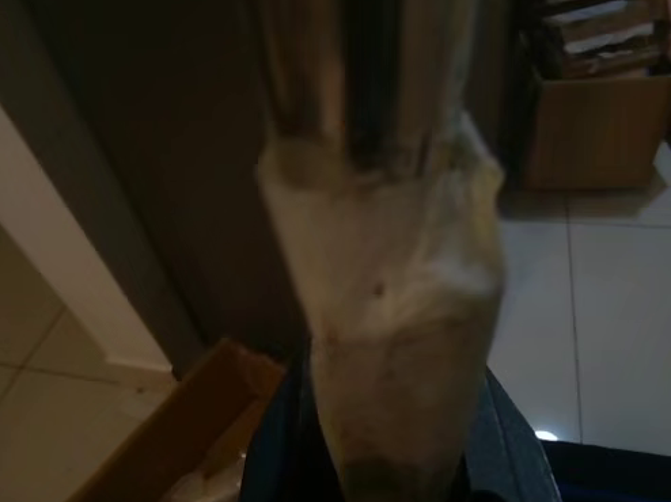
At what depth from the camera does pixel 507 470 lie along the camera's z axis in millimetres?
64

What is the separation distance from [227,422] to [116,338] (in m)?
0.252

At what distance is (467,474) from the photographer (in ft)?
0.210

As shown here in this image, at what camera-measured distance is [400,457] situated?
0.201ft

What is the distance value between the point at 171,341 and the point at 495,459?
36.79 inches

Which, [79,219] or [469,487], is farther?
[79,219]

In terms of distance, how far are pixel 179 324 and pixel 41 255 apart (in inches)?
9.65

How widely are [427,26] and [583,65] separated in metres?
1.222

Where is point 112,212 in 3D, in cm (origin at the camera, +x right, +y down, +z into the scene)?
(-32.6, -5.6, 79.8)

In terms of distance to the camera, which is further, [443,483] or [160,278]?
[160,278]

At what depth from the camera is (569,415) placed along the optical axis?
3.012ft

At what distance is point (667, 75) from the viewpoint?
3.522 ft

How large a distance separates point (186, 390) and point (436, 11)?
2.626 feet

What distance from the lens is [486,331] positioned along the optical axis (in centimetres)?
5.9

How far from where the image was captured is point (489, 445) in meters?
0.067

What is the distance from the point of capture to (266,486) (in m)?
0.063

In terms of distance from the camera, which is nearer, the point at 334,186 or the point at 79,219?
the point at 334,186

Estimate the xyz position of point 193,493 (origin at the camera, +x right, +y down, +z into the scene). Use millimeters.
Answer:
(-207, 355, 778)

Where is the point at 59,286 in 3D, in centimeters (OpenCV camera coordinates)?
(-44.4, 5.8, 87.4)

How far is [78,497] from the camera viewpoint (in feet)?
2.275

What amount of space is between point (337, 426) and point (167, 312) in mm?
908
